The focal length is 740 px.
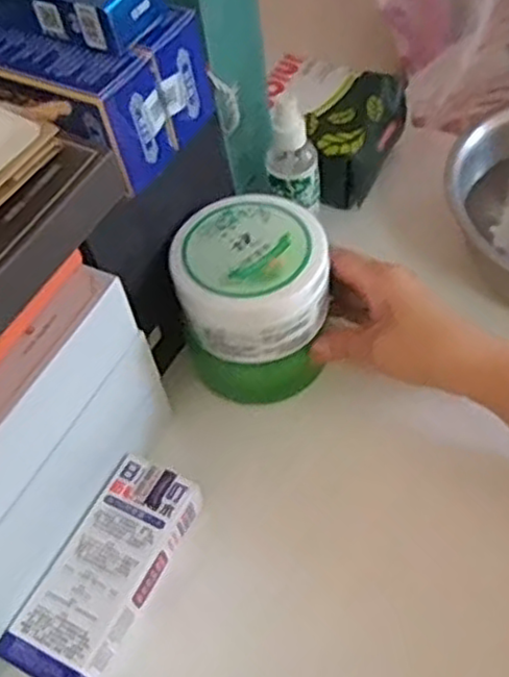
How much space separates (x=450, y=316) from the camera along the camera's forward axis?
0.44 meters

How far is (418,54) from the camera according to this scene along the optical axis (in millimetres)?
478

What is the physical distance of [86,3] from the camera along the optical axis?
0.35 metres

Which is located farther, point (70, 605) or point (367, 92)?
point (367, 92)

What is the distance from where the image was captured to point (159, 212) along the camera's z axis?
451 millimetres

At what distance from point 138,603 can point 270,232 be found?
0.23 meters

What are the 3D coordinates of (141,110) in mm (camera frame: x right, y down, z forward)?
(-56, -113, 373)

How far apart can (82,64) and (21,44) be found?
38 mm

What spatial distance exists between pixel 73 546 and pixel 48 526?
19mm

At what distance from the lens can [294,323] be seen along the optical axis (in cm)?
44.6

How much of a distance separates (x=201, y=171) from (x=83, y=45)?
0.12m

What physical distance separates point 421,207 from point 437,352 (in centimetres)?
25.1

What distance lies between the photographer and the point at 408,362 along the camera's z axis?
452mm

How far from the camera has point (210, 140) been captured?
1.580ft

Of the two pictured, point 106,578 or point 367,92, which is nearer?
point 106,578

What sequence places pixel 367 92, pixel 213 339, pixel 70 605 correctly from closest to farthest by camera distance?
pixel 70 605
pixel 213 339
pixel 367 92

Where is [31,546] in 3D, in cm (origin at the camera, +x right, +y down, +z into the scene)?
(-12.6, 11.8, 42.3)

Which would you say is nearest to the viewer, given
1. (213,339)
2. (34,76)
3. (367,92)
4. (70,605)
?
(34,76)

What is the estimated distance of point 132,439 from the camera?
0.46 m

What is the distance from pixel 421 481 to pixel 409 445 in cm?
2.6

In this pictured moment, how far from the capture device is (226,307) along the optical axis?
43.1cm

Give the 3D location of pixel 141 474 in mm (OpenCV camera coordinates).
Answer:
(-69, 84, 456)
